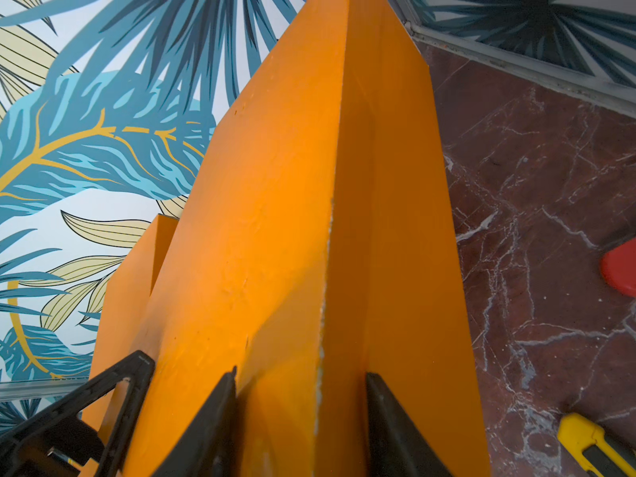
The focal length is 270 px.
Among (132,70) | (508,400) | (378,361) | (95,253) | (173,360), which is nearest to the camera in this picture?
(378,361)

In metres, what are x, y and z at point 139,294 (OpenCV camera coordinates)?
(-0.235, 0.069, 0.335)

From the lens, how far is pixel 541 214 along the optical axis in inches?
11.36

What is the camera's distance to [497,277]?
0.300 metres

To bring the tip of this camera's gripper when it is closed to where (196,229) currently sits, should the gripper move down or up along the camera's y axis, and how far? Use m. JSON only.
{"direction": "up", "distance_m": 0.057}

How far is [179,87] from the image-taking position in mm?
434

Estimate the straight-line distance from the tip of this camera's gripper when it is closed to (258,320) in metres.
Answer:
0.027

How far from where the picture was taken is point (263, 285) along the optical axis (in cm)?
11.2

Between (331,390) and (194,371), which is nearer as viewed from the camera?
(331,390)

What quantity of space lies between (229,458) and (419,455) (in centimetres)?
5.8

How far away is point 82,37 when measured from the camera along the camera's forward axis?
0.348 meters

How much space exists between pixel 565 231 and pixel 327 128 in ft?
0.914

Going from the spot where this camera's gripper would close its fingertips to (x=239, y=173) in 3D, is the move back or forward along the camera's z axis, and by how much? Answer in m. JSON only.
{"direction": "forward", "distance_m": 0.089}

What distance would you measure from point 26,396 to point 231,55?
0.988 metres

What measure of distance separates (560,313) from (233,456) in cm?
30.5

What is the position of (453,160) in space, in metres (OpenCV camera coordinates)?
(0.173, -0.094, 0.359)

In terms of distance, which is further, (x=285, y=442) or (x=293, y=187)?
(x=293, y=187)

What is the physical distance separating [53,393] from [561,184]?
1.197 meters

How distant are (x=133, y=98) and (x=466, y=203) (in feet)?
1.703

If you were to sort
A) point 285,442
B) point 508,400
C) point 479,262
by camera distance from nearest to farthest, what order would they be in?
point 285,442 → point 508,400 → point 479,262

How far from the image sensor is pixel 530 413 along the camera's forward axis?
26.0 centimetres

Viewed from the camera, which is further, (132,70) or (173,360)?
(132,70)

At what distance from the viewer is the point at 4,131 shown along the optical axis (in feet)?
1.213

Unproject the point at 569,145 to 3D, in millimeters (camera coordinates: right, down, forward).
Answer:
(251, -87, 288)

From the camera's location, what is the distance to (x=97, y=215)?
504mm

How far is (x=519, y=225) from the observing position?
11.74 inches

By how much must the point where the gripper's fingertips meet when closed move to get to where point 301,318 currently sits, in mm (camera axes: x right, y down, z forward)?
(1, -25, -8)
